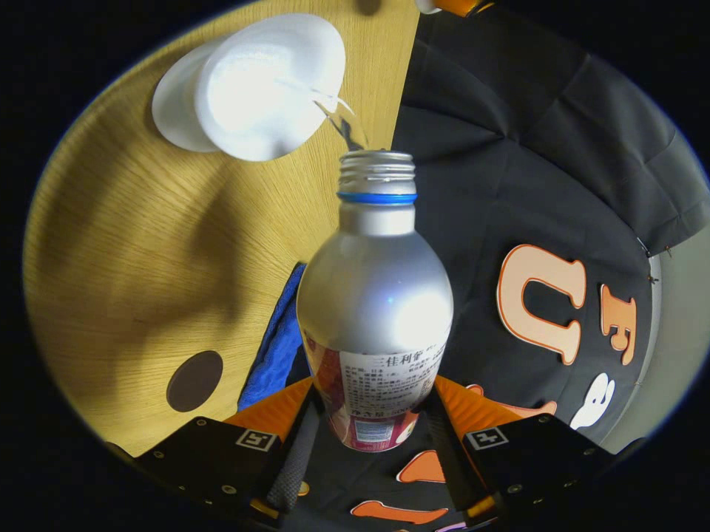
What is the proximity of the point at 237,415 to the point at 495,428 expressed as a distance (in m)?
0.114

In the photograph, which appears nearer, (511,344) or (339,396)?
(339,396)

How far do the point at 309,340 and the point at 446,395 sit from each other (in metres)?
0.081

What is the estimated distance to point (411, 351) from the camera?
75 mm

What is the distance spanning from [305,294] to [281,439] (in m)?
0.070

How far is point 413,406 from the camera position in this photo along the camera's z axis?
0.097 m

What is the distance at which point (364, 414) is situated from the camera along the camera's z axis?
9.3cm

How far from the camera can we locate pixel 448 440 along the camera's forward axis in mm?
66

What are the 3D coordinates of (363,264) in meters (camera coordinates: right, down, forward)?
(0.003, -0.001, 0.076)

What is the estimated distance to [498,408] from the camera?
78 mm

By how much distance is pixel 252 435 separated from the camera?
0.063 meters

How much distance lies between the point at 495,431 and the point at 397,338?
0.205ft

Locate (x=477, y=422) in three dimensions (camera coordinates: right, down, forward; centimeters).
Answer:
(5.2, 7.8, 7.2)

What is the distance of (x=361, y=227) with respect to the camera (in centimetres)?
7.9

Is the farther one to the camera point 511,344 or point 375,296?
point 511,344

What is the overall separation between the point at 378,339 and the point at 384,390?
3.2 cm

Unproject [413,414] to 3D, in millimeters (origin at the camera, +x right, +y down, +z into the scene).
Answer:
(31, 94, 105)

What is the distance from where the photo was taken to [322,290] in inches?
3.12

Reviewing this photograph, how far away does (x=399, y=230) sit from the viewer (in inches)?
3.13
